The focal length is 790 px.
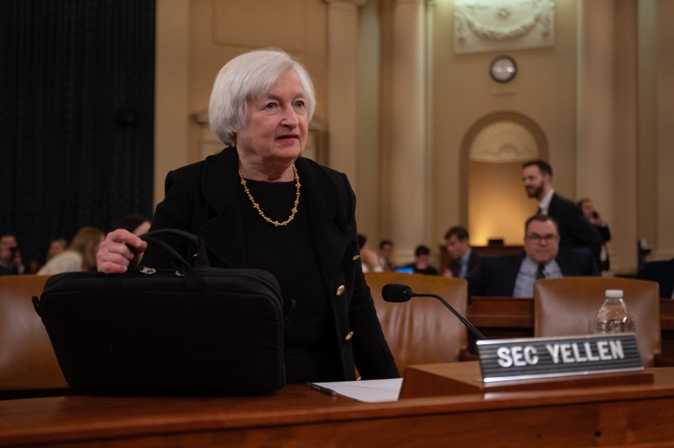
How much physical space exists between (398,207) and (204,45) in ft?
12.0

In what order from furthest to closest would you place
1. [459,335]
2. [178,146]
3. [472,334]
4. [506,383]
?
[178,146] → [472,334] → [459,335] → [506,383]

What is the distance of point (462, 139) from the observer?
12109 millimetres

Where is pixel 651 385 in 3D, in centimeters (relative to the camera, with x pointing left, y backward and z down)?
(-50, -125, 26)

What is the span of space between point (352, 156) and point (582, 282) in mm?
8584

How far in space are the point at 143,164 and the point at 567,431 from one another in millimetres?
10167

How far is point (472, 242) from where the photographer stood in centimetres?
1250

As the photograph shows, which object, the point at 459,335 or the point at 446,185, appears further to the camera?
the point at 446,185

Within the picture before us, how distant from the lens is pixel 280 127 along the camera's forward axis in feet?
5.97

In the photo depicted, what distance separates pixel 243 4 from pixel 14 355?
31.9 feet

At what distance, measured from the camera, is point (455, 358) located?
2836 millimetres

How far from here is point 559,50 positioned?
1170 centimetres

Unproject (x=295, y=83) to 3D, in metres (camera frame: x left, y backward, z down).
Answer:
(0.10, -1.83, -0.32)

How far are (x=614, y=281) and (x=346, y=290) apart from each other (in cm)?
176

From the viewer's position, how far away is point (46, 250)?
10539mm

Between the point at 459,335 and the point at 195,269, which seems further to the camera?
the point at 459,335

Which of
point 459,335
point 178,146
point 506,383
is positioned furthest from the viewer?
point 178,146

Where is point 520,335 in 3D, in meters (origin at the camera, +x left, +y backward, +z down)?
(-0.82, -3.53, 0.50)

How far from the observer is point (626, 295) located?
317 cm

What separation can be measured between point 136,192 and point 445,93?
4.87 metres

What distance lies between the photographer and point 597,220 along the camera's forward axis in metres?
9.70

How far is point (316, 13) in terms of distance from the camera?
38.4 feet
